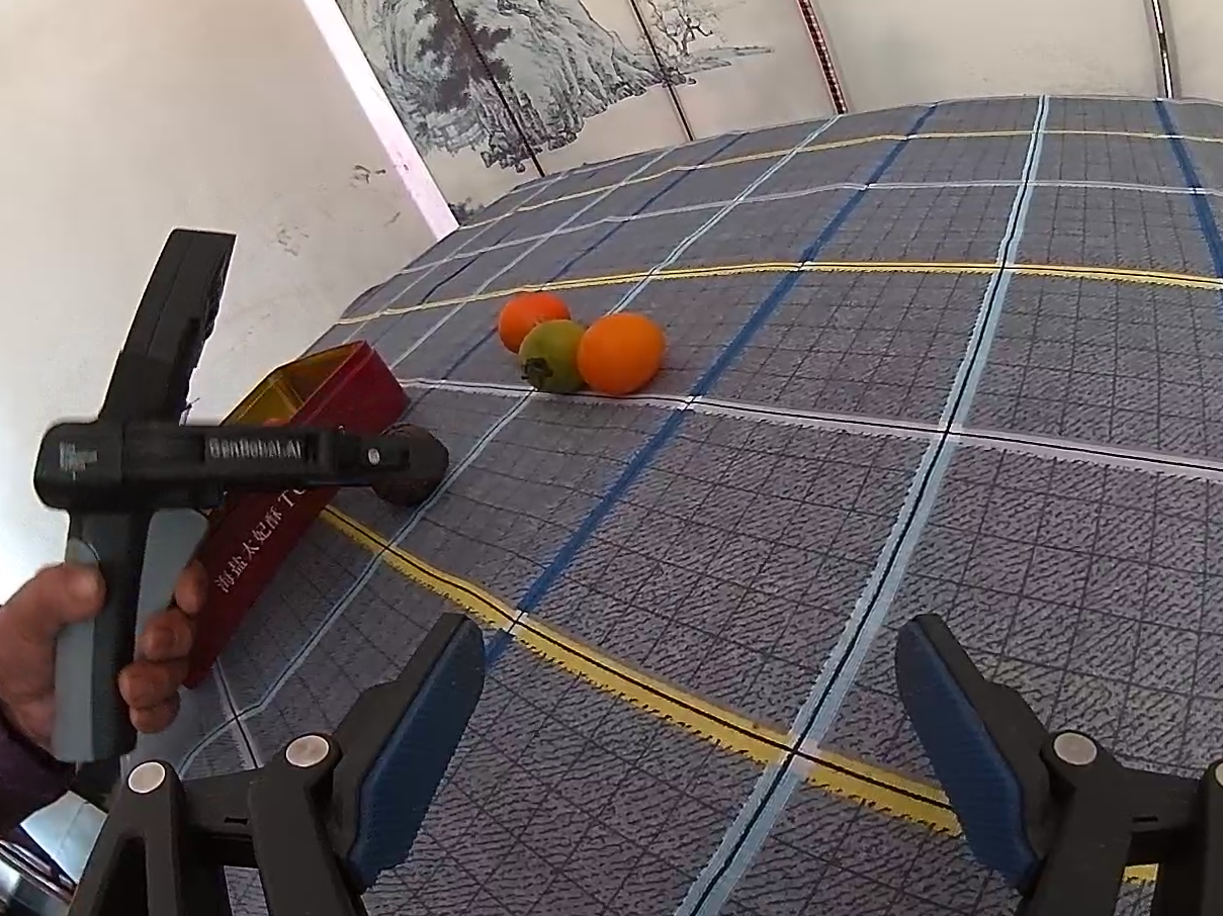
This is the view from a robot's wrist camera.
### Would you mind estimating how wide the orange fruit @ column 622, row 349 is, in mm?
39 mm

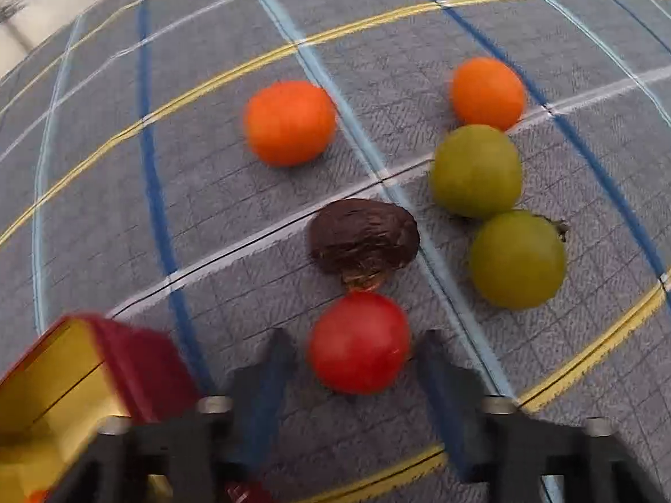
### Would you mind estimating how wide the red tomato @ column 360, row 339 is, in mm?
31 mm

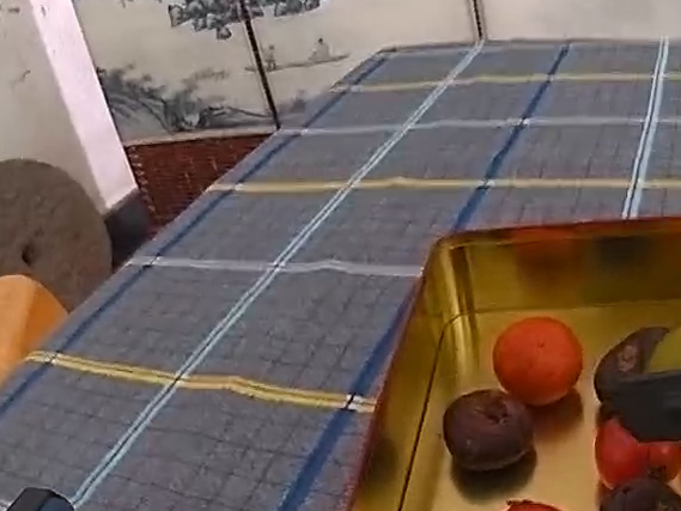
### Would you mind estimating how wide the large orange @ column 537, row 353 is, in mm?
37 mm

